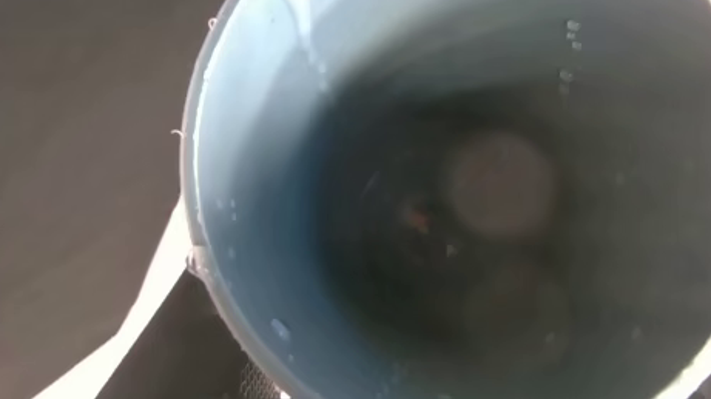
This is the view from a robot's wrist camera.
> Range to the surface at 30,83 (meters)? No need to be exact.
0.29
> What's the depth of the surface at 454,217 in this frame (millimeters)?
162
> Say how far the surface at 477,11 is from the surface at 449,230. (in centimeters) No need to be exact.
8
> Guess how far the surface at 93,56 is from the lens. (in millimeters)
312
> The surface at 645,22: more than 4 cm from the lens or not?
yes
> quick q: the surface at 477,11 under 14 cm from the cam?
yes
